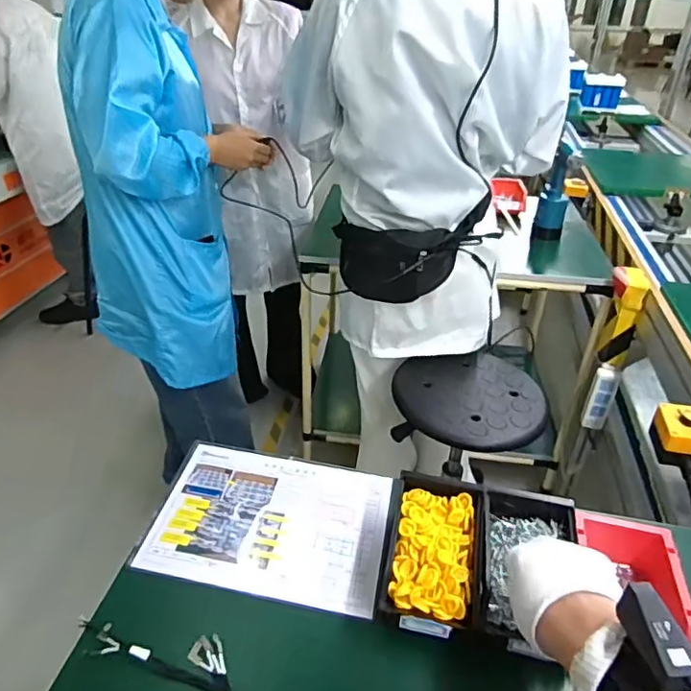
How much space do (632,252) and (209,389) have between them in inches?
43.51

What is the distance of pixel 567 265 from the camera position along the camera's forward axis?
156.9cm

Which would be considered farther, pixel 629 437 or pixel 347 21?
pixel 629 437

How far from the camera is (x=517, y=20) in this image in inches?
34.30

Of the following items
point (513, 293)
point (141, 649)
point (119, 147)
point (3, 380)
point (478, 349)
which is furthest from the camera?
point (513, 293)

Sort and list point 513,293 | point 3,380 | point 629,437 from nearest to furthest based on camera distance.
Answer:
point 629,437 → point 3,380 → point 513,293

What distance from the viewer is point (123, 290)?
120.9 centimetres

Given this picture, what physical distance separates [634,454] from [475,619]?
91.1cm

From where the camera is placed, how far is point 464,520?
0.683 metres

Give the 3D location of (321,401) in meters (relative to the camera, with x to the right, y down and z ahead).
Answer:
(-0.091, 0.202, 2.027)

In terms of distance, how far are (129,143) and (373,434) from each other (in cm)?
85.7

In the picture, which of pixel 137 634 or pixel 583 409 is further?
pixel 583 409

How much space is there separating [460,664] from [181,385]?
34.17 inches

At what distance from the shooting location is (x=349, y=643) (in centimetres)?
61.3

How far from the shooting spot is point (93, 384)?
82.29 inches

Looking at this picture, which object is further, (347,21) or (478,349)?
(478,349)

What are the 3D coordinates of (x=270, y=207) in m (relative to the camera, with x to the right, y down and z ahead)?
(-0.224, -0.410, 1.617)

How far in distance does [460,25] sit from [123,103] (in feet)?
1.879

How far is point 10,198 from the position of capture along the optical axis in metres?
2.075

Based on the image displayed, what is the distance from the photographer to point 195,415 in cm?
136.0

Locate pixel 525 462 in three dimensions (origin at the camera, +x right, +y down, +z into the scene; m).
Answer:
(0.549, 0.354, 1.724)

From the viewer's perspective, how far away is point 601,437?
1449 millimetres

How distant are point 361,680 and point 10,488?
177.3 centimetres
